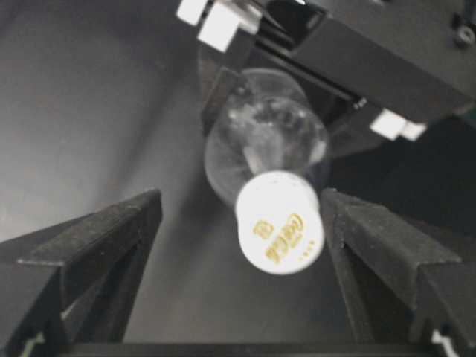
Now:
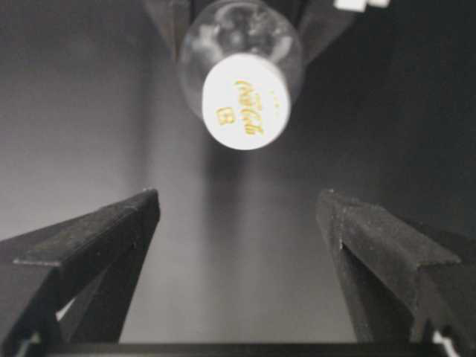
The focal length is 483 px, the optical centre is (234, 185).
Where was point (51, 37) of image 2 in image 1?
[82, 28]
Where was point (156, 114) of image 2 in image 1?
[156, 140]
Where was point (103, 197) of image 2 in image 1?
[70, 197]
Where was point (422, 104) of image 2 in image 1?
hidden
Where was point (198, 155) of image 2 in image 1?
[181, 192]
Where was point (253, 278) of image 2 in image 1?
[186, 324]
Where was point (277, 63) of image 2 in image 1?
[307, 167]
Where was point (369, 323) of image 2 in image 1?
on the gripper
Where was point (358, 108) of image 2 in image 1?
hidden
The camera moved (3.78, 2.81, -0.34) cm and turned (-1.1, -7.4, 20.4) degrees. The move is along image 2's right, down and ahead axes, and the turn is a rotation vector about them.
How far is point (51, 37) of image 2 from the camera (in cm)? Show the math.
In image 1: (82, 28)
Lens distortion: small
With the camera's turn undone = (82, 28) rotated by (1.1, 7.4, -20.4) degrees = (102, 74)
Shift in x = 102 − 51 = 51 px
Pixels from centre = 102 − 234 = -132 px
Depth = (focal length × move right − pixels from centre × move ahead) ÷ shift = (483 × 3.78 − (-132) × (-0.34)) ÷ 51 = (1825.74 − 44.88) ÷ 51 = 1780.86 ÷ 51 = 34.9 cm
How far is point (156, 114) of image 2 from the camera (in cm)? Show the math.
In image 1: (156, 140)
Lens distortion: small
With the camera's turn undone = (156, 140) rotated by (1.1, 7.4, -20.4) degrees = (205, 150)
Shift in x = 205 − 156 = 49 px
Pixels from centre = 205 − 234 = -29 px
Depth = (focal length × move right − pixels from centre × move ahead) ÷ shift = (483 × 3.78 − (-29) × (-0.34)) ÷ 49 = (1825.74 − 9.86) ÷ 49 = 1815.88 ÷ 49 = 37.1 cm
